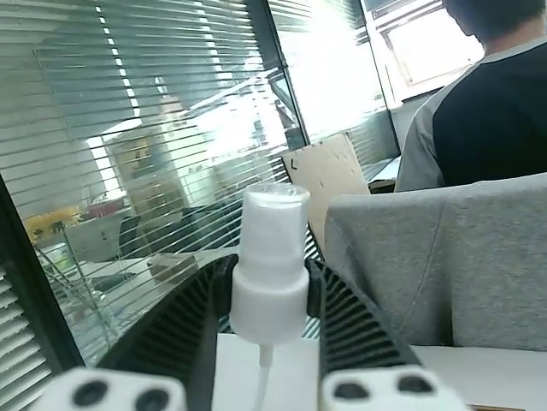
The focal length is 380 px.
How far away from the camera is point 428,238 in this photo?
0.515 metres

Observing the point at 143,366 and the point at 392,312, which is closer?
the point at 143,366

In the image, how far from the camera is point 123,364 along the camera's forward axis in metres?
0.082

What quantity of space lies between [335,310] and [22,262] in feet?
2.574

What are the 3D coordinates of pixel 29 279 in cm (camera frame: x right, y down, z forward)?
(-46.7, 13.8, 71.9)

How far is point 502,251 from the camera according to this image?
468 mm

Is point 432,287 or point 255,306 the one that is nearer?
point 255,306

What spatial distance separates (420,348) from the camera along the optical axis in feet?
1.843

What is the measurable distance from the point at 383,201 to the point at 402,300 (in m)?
0.156

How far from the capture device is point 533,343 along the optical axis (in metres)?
0.484

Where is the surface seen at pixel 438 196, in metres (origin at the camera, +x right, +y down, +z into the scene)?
(0.195, -0.011, 0.479)

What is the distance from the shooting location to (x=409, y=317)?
581 mm

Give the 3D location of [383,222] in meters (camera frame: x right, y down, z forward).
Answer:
(0.145, 0.023, 0.541)

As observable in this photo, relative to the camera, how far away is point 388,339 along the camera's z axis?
0.295ft

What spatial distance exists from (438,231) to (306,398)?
0.919 ft

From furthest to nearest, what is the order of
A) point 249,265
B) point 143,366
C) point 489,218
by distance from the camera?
point 489,218 > point 249,265 > point 143,366

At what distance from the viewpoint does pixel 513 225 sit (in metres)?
0.448

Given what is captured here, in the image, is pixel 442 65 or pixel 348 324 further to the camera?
pixel 442 65

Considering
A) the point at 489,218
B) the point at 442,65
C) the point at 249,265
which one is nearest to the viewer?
the point at 249,265

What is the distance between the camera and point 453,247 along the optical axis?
1.642 feet

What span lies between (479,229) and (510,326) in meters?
0.138

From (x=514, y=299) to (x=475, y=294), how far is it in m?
0.045
